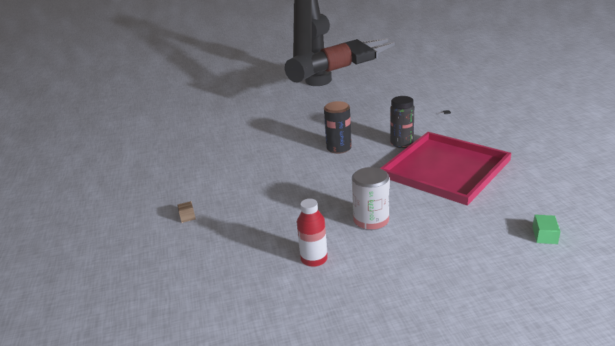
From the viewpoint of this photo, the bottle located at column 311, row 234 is 92.4 cm away.
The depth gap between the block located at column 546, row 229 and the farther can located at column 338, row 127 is 33.8 cm.
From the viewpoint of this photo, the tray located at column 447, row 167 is 122.7 cm away.
